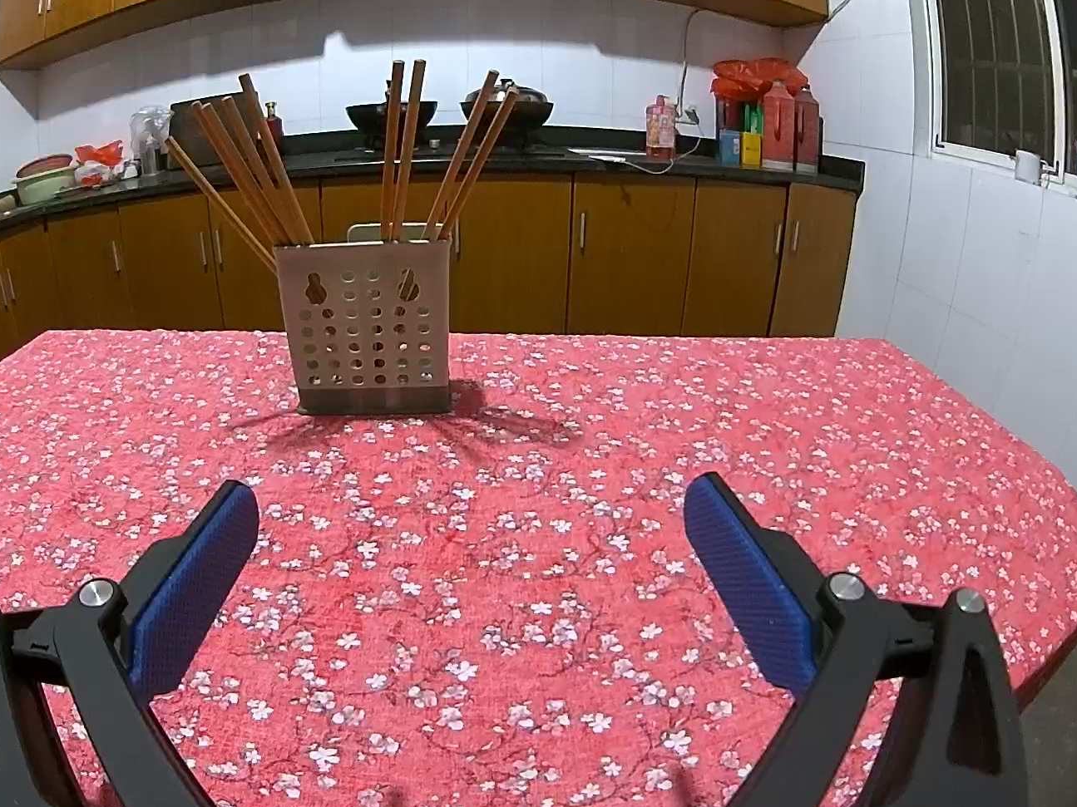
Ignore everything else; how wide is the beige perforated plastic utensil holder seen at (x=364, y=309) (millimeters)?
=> 126 mm
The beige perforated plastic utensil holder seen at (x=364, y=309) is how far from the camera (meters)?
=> 0.378 m
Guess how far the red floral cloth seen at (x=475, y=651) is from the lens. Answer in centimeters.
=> 21.0 cm
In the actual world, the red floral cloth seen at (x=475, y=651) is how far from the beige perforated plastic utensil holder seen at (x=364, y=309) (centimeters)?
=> 25.1 cm
